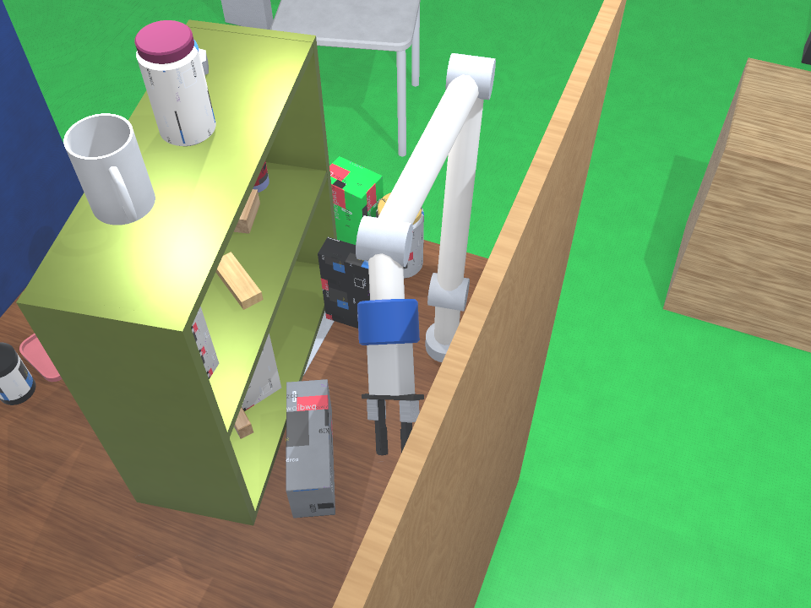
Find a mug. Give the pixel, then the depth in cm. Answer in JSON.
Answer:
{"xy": [110, 171], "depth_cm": 89.4}

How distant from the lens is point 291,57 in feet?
3.77

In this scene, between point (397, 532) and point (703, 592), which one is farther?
point (703, 592)

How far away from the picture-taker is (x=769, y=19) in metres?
3.42

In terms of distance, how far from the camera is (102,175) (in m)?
0.90

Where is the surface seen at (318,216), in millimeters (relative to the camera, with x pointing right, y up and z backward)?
(-146, 148, -1448)

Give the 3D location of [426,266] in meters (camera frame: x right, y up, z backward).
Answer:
(0.038, 0.069, -1.571)

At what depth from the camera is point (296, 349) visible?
1440mm

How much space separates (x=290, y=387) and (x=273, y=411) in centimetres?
8.5

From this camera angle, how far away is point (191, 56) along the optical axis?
3.141 ft

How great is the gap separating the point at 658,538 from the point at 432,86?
1825 millimetres

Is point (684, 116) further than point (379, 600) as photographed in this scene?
Yes

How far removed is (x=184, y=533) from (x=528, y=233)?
2.387ft

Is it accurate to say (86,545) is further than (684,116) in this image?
No

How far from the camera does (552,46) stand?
332.6cm

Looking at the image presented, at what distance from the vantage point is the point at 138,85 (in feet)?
10.48

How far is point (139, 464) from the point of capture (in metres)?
1.17

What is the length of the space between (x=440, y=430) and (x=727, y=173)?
5.375 ft
